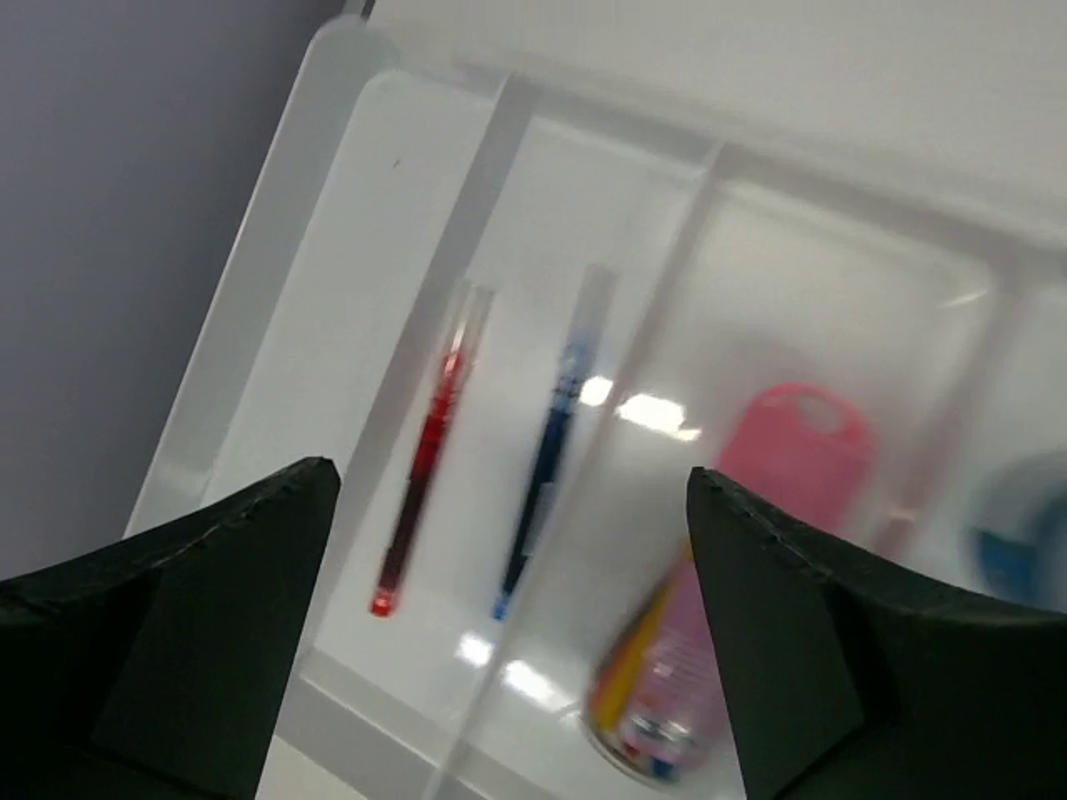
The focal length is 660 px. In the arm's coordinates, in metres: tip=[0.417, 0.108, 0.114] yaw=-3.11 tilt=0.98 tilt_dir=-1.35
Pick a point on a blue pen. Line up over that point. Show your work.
Blue pen: pixel (597, 284)
Going straight down, the gripper lands at: (591, 468)
Error right in the image ≈ 0.002 m
Error up in the image ≈ 0.069 m
Image right, in the arm's axes = (cos(yaw), sin(yaw)) = (cos(-3.11), sin(-3.11)) = (-1.000, -0.032)
Image up, in the arm's axes = (-sin(yaw), cos(yaw)) = (0.032, -1.000)
Move = error right × image right + error up × image up = 0.002 × (-1.000, -0.032) + 0.069 × (0.032, -1.000) = (0.000, -0.069) m
Goal = tip + move = (0.417, 0.108) + (0.000, -0.069) = (0.417, 0.039) m
Length of the move = √(0.000² + (-0.069)²) = 0.069 m
Lined up to begin with (within 0.02 m)? 0.069 ≥ 0.02, so no
